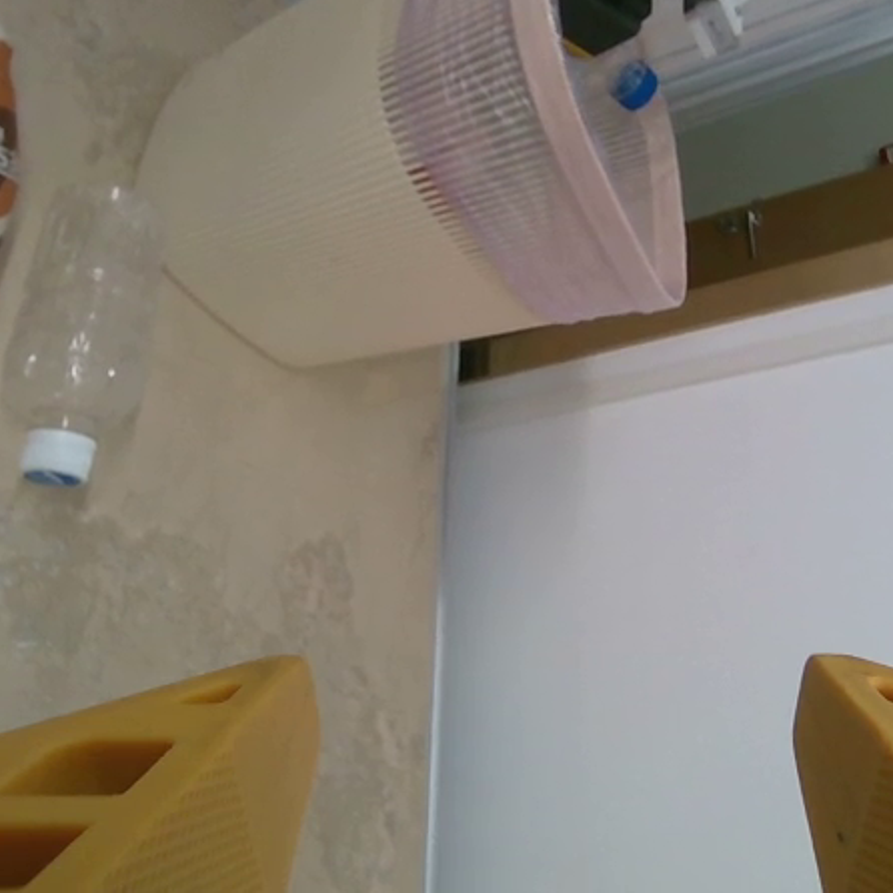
Prompt: Considering only straight-line distance, is the bottle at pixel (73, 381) within 16 centimeters of the gripper's fingertips? Answer in JSON.
Response: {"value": false}

Prompt: To bring the white cap at pixel (57, 453) into line with the stationary gripper, toward which side of the picture should it be moved? Answer in JSON.
Response: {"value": "right"}

